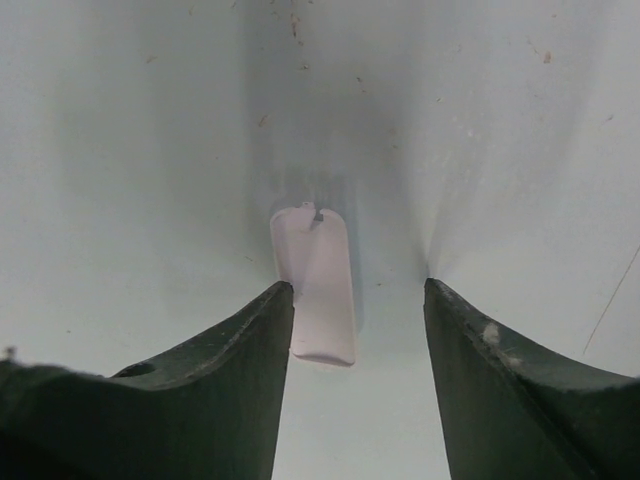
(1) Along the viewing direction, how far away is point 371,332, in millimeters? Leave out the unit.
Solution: 158
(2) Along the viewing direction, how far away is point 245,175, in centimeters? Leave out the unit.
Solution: 13.9
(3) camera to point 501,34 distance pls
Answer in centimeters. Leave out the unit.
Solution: 11.9
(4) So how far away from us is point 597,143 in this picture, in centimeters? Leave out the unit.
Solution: 12.8
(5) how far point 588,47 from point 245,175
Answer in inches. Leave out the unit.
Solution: 4.3
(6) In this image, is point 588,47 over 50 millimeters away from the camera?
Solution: yes
